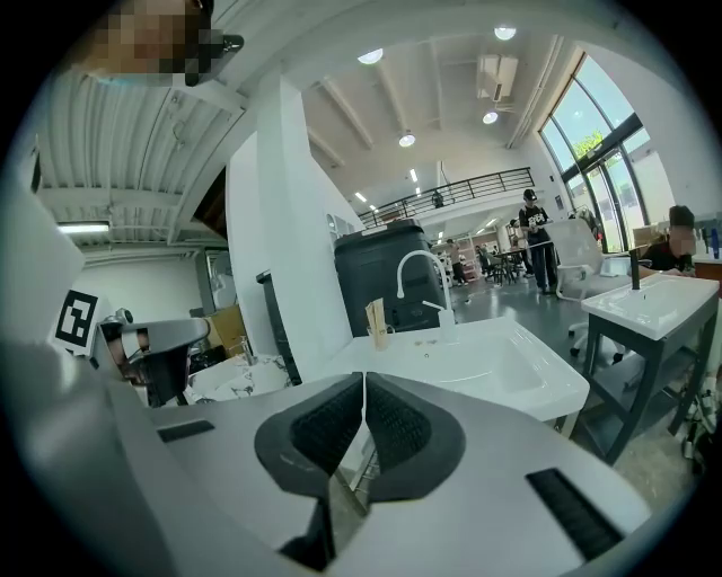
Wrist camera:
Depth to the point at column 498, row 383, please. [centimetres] 31.7 centimetres
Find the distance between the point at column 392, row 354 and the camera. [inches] 24.4 inches
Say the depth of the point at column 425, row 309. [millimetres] 861 millimetres
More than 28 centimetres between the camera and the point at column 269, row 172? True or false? true
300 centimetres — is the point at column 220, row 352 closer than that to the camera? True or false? true
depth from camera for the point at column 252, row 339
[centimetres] 129.6 centimetres
